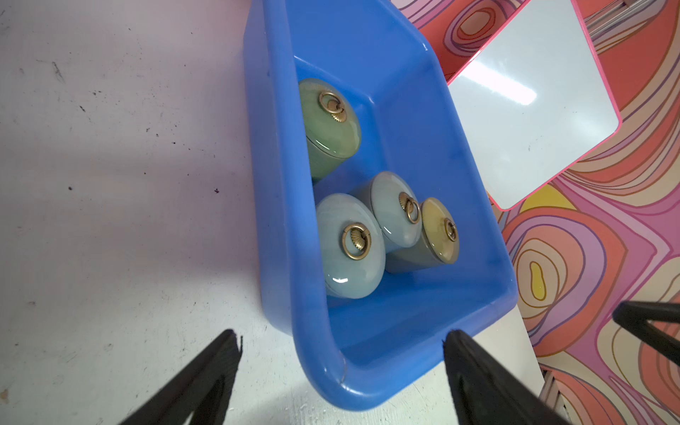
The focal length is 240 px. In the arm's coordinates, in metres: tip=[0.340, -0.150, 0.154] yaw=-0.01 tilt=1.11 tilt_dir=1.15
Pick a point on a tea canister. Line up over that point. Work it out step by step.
Tea canister: pixel (350, 235)
Going straight down, the gripper lands at: (318, 343)
Error right in the image: about 0.041 m
Error up in the image: about 0.067 m
Image right, in the arm's axes = (cos(yaw), sin(yaw)) = (cos(-0.01), sin(-0.01)) = (1.000, -0.010)
Image up, in the arm's axes = (-sin(yaw), cos(yaw)) = (0.010, 1.000)
Move = error right * image right + error up * image up = 0.041 * (1.000, -0.010) + 0.067 * (0.010, 1.000) = (0.042, 0.067) m
Goal = tip + move = (0.340, -0.150) + (0.042, 0.067) = (0.382, -0.083) m
Length of the move = sqrt(0.042^2 + 0.067^2) = 0.079 m
Already lined up (within 0.02 m)? 0.079 >= 0.02, so no
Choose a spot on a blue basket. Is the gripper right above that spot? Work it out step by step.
Blue basket: pixel (402, 86)
Going straight down, the gripper lands at: (318, 343)
Error right in the image: about 0.190 m
Error up in the image: about 0.379 m
Image right, in the arm's axes = (cos(yaw), sin(yaw)) = (cos(-0.01), sin(-0.01)) = (1.000, -0.010)
Image up, in the arm's axes = (-sin(yaw), cos(yaw)) = (0.010, 1.000)
Move = error right * image right + error up * image up = 0.190 * (1.000, -0.010) + 0.379 * (0.010, 1.000) = (0.194, 0.377) m
Goal = tip + move = (0.340, -0.150) + (0.194, 0.377) = (0.534, 0.227) m
Length of the move = sqrt(0.194^2 + 0.377^2) = 0.424 m
Lined up (within 0.02 m)? 0.424 >= 0.02, so no
